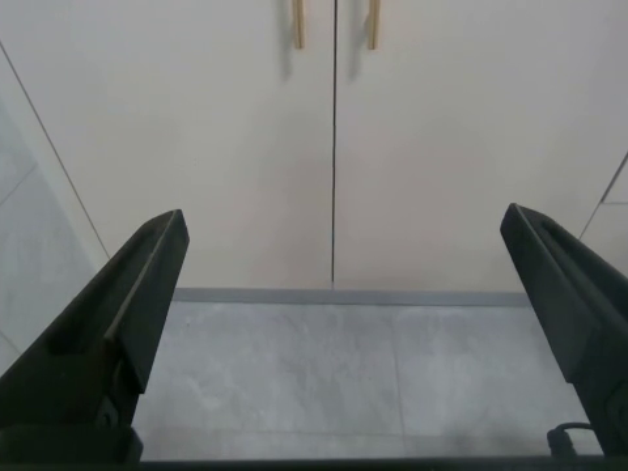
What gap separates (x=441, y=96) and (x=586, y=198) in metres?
0.31

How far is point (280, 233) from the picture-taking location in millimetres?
746

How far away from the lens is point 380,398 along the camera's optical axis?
2.693 ft

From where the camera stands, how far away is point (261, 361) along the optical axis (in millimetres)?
881

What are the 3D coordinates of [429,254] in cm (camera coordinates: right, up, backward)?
(21.0, -3.4, -77.7)

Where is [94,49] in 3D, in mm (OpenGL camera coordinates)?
(-269, 229, -527)

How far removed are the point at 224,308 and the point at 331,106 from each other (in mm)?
567

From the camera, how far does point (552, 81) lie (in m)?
0.54

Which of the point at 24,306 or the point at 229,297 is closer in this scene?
the point at 24,306

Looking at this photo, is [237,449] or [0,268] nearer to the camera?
[0,268]

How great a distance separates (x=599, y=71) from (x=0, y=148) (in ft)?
2.58

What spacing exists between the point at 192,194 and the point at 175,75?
0.642 feet

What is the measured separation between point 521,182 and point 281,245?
15.90 inches

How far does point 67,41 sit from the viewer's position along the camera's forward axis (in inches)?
20.54

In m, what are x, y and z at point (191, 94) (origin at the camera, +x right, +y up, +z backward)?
(-0.161, 0.186, -0.567)

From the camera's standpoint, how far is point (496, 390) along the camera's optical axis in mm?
821

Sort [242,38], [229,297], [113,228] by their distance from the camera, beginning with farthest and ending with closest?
[229,297] → [113,228] → [242,38]

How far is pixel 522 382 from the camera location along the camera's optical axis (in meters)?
0.83

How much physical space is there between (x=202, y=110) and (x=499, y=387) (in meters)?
0.73

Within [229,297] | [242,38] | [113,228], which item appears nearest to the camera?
[242,38]

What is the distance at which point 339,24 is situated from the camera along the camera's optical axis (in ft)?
1.65

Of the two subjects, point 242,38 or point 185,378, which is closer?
point 242,38

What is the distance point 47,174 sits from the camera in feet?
2.17
